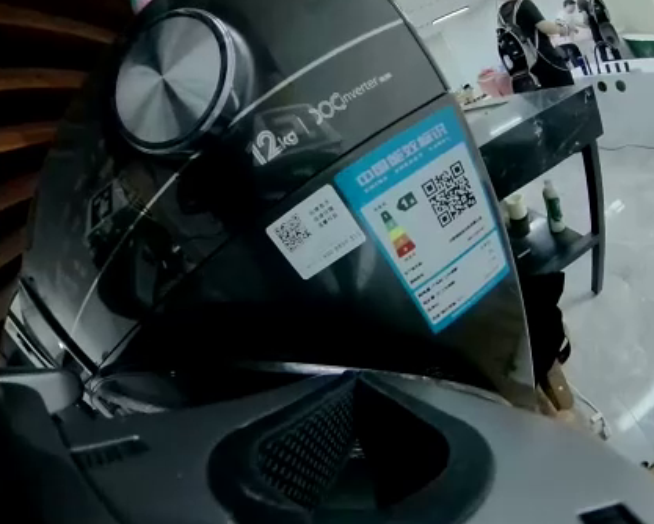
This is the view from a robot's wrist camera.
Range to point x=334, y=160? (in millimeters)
101 mm
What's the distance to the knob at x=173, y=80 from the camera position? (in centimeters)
7.4 cm
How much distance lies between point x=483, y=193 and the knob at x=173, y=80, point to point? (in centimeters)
15.6 cm
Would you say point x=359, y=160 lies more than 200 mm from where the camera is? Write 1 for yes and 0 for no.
0
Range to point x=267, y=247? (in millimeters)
118 mm
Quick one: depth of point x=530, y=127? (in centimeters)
38.5 cm
